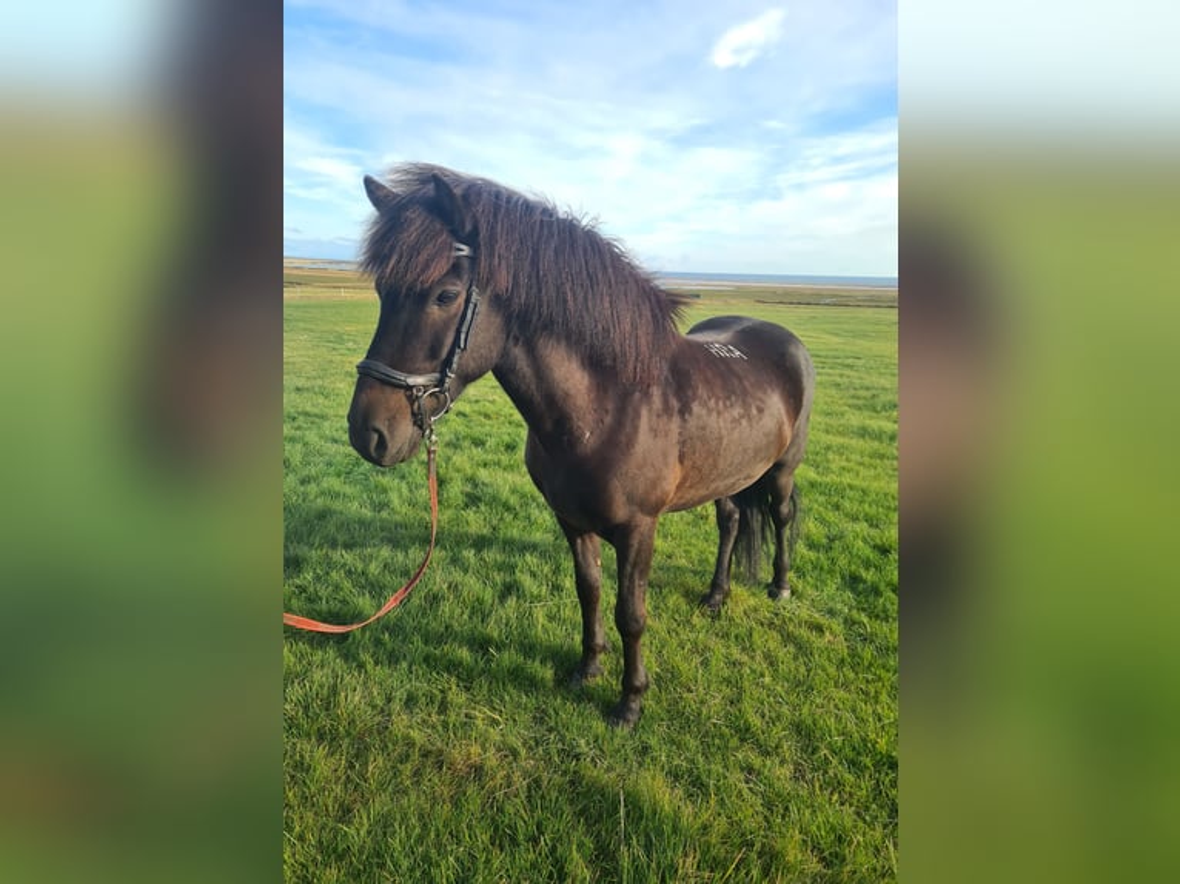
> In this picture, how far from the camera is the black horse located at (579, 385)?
1.988 meters
